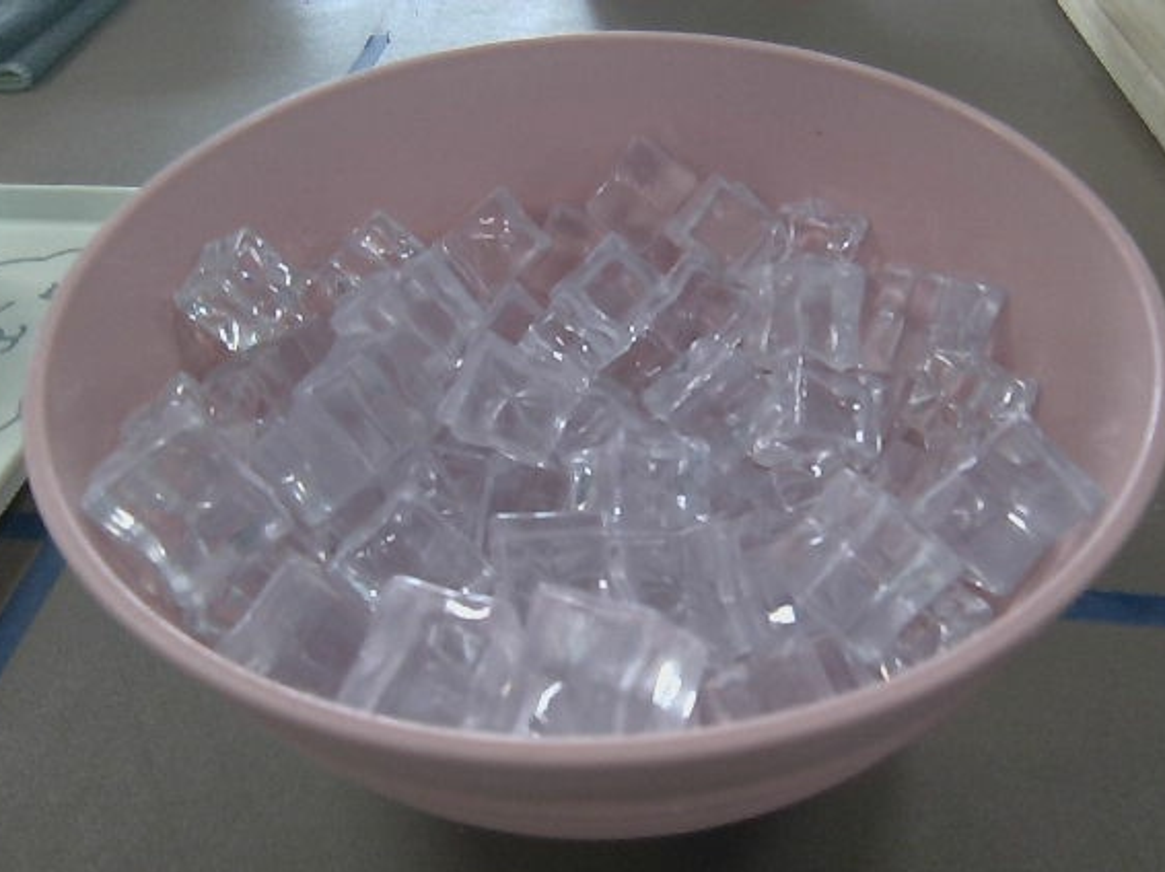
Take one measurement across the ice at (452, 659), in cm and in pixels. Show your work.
Actual span ≈ 2.3 cm
Endpoints: (366, 638), (516, 675)
Apparent span = sqrt((516 - 366)^2 + (675 - 638)^2) = 154 px
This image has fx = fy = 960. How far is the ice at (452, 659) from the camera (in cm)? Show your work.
Distance = focal length * actual span / apparent span = 960 * 2.3 / 154 = 14.3 cm
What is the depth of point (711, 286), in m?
0.243
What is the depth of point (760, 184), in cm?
25.6
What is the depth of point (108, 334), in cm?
18.3
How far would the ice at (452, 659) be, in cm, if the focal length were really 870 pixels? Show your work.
Distance = focal length * actual span / apparent span = 870 * 2.3 / 154 = 13.0 cm
